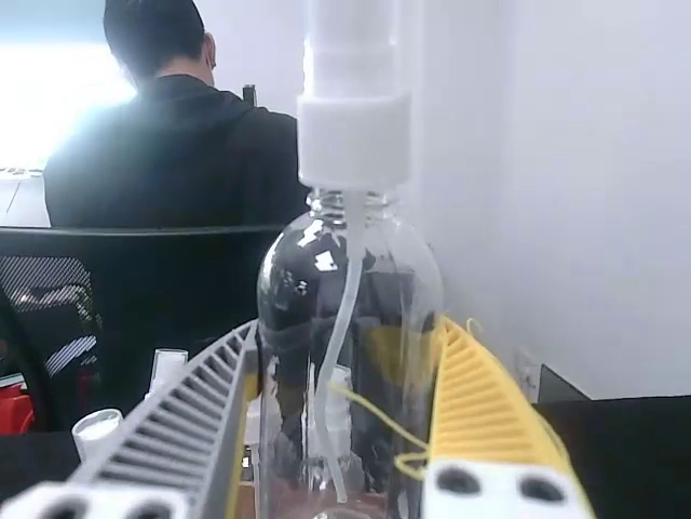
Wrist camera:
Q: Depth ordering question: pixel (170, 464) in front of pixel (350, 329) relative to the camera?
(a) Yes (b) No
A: a
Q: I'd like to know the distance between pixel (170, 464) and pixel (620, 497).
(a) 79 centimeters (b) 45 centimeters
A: b
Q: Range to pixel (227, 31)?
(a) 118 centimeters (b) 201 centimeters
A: b
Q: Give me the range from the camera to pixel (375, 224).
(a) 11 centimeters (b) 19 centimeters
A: a
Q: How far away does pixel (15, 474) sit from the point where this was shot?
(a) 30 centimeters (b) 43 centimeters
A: b
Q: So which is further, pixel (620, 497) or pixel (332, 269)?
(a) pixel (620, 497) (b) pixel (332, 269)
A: a
